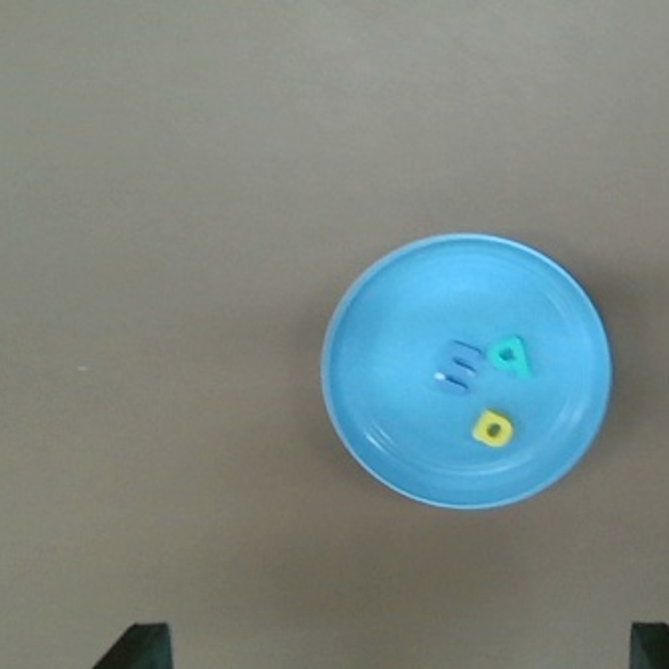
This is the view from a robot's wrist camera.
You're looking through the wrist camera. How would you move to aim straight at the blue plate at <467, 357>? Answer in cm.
right by 2, then up by 2
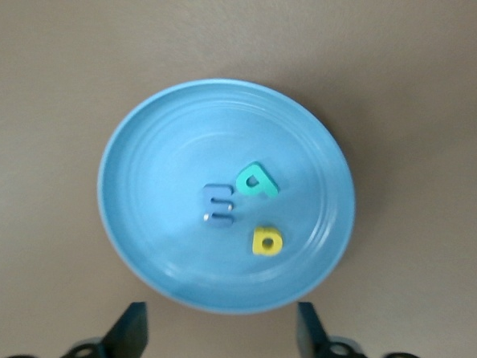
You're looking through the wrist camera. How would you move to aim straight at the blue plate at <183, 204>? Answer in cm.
left by 4, then up by 5
